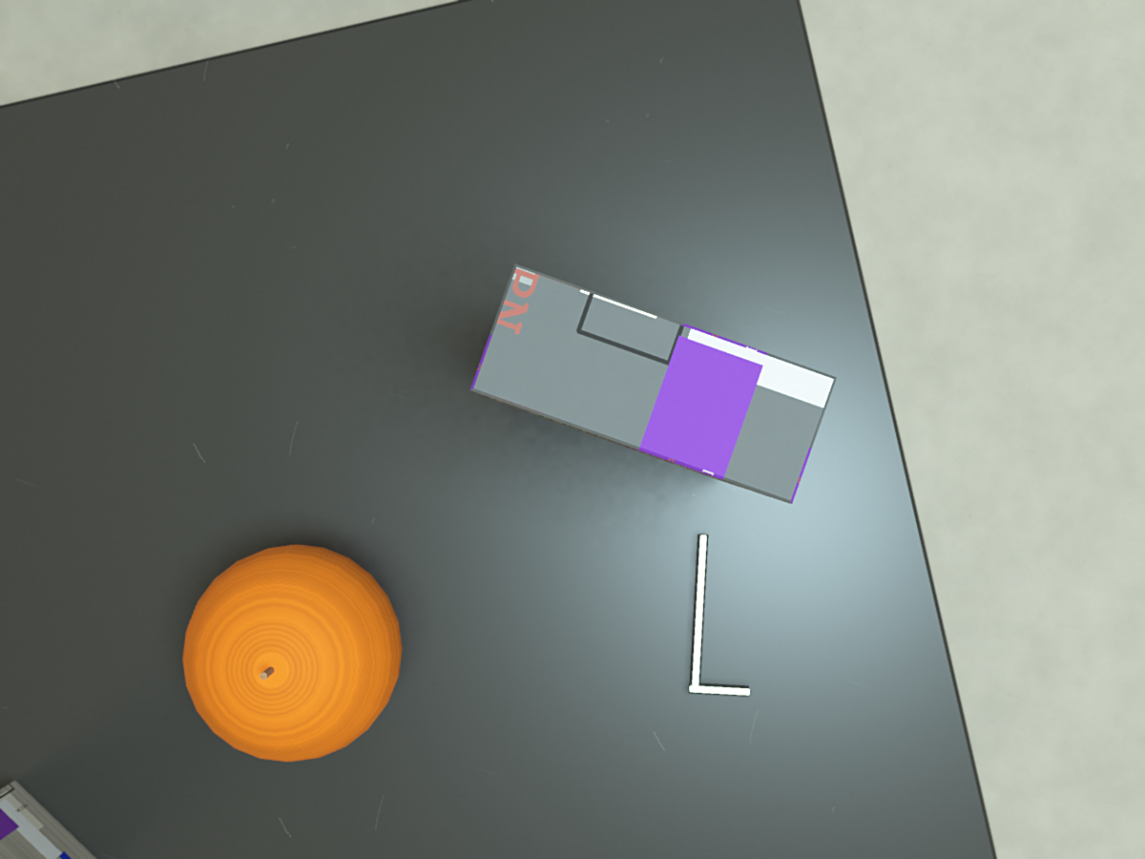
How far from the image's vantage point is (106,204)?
50.3 centimetres

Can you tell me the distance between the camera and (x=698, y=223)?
50.3 cm

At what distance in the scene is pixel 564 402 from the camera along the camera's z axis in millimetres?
337

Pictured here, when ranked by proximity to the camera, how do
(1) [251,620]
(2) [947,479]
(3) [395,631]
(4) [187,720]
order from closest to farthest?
(1) [251,620] → (3) [395,631] → (4) [187,720] → (2) [947,479]

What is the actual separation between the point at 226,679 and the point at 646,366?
19.7 centimetres

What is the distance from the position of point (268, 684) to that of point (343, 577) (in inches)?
1.80

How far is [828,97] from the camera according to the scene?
121.4 centimetres

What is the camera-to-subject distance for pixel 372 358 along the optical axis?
50.3 cm

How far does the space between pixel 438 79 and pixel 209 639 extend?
23.5 cm

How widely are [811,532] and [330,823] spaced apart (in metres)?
0.225

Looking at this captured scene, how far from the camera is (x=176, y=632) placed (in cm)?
50.3

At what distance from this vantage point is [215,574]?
0.503 meters

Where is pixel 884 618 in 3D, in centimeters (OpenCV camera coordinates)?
(12.5, 7.5, 50.3)

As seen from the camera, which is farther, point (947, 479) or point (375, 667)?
point (947, 479)

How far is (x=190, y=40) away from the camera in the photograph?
1214mm

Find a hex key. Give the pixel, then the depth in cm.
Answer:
(698,632), 49.9 cm

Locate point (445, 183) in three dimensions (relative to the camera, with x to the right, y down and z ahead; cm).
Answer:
(-5.1, -9.8, 50.3)

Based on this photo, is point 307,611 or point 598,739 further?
point 598,739
